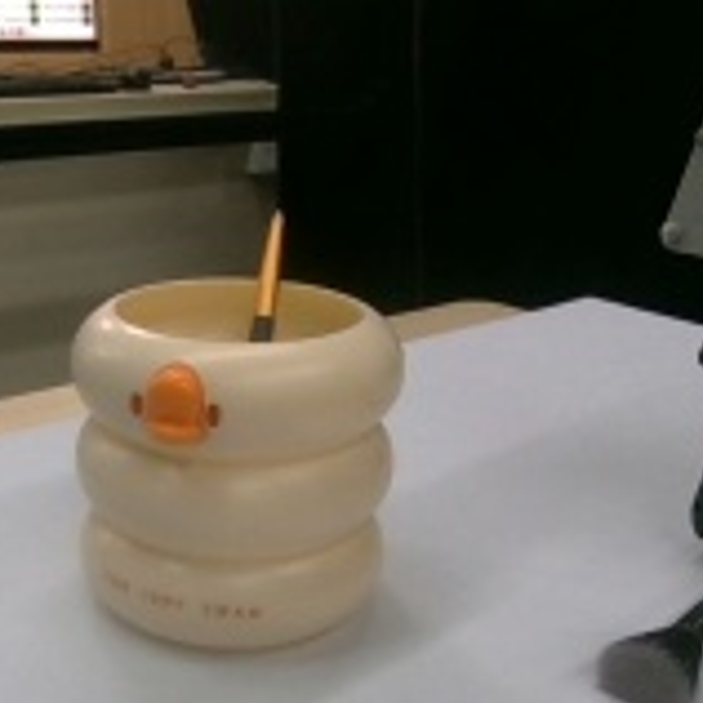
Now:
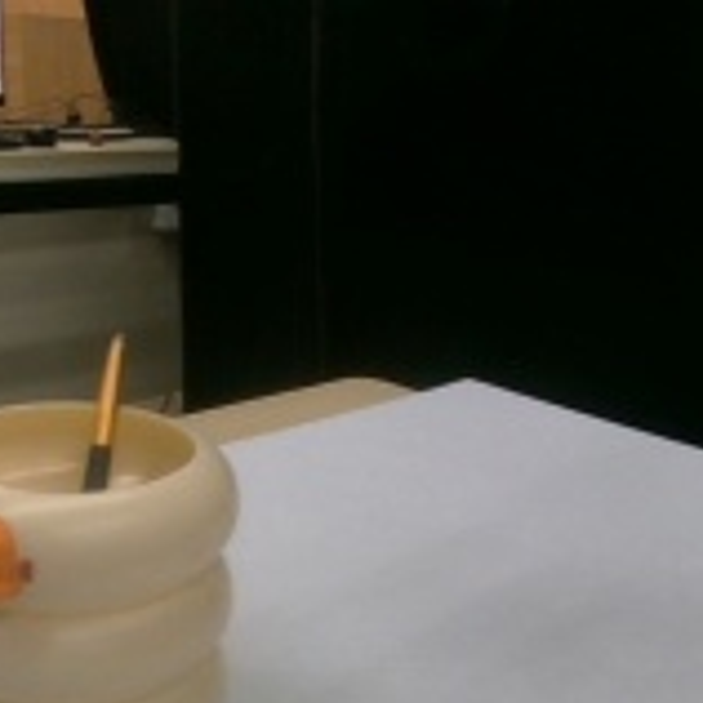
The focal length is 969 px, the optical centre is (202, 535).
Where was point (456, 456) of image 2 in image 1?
[584, 364]
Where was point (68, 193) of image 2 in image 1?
[169, 130]
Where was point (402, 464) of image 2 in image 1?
[530, 372]
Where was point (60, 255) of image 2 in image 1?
[155, 199]
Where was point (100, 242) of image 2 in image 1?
[194, 185]
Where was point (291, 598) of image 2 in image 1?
[431, 487]
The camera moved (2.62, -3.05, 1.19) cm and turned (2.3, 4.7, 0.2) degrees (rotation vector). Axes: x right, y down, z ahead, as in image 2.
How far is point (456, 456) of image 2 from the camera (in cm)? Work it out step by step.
Match in image 1: (584, 364)
Lens distortion: small
Corrected for the turn = (584, 364) rotated by (-2.3, -4.7, -0.2) degrees = (492, 407)
Disparity in y = 407 − 456 = -49 px
Pixels from centre = 407 − 535 = -128 px
Depth = (focal length × move down − pixels from centre × move ahead) / disparity = (969 × (-3.05) − (-128) × 1.19) / (-49) = (-2955.45 − (-152.32)) / (-49) = -2803.13 / (-49) = 57.2 cm
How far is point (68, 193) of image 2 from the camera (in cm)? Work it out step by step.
Match in image 1: (169, 130)
Lens distortion: small
Corrected for the turn = (169, 130) rotated by (-2.3, -4.7, -0.2) degrees = (89, 173)
Disparity in x = 89 − 68 = 21 px
Pixels from centre = 89 − 202 = -113 px
Depth = (focal length × move right − pixels from centre × move ahead) / disparity = (969 × 2.62 − (-113) × 1.19) / 21 = (2538.78 − (-134.47)) / 21 = 2673.25 / 21 = 127.3 cm
